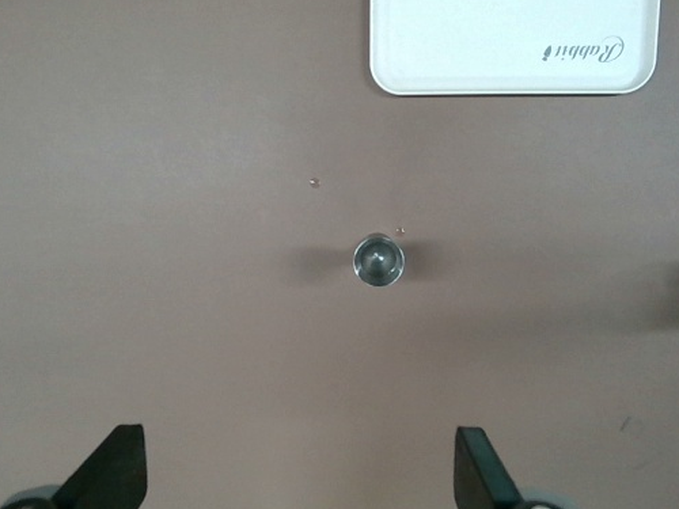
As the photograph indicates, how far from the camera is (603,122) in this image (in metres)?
0.59

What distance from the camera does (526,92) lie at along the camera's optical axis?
58.5 cm

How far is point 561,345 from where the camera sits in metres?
0.62

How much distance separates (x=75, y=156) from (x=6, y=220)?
0.12 metres

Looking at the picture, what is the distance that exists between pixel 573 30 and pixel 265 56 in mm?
340

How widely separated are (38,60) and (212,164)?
23.1 cm

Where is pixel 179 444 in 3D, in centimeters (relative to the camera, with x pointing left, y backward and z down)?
(19.8, -64.5, 23.6)

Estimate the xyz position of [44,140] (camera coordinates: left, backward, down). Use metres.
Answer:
(0.343, -0.604, -0.132)

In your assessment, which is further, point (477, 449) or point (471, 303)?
point (471, 303)

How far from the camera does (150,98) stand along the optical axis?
596 millimetres

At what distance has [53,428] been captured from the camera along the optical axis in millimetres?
646

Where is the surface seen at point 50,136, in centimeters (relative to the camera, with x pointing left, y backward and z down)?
(33.4, -60.3, -13.7)

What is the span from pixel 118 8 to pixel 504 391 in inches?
24.66

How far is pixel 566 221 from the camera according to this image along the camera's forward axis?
1.977 feet

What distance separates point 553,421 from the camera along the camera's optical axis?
0.63 m

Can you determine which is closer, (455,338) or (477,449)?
(477,449)

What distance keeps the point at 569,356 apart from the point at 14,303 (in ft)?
2.19

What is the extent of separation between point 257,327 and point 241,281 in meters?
0.06

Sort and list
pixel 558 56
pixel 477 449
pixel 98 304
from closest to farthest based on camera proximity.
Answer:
1. pixel 477 449
2. pixel 558 56
3. pixel 98 304

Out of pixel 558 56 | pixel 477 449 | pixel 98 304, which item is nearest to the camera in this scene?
pixel 477 449

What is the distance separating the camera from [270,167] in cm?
60.3

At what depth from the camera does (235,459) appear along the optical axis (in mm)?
646

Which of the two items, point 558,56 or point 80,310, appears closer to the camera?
point 558,56
